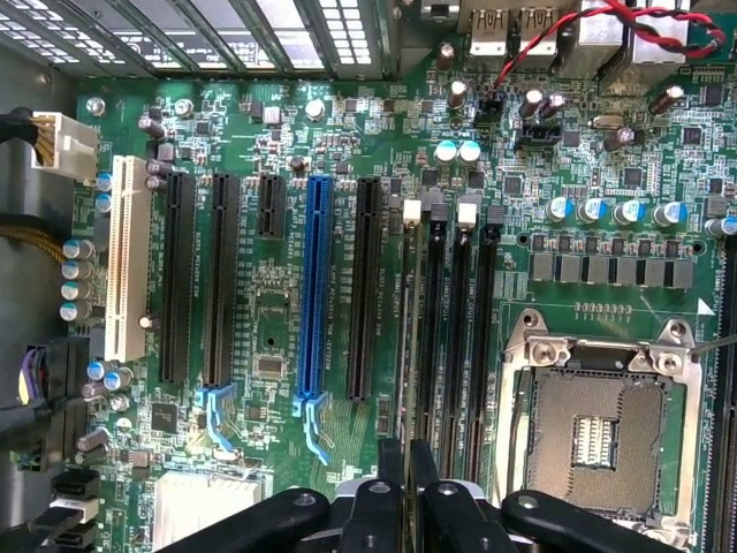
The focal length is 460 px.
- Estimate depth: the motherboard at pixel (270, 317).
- Approximately 19.6 cm
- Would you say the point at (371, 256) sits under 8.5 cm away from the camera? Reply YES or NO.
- NO
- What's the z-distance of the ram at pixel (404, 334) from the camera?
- Approximately 18.8 cm
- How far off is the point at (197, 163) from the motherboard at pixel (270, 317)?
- Approximately 7.5 cm
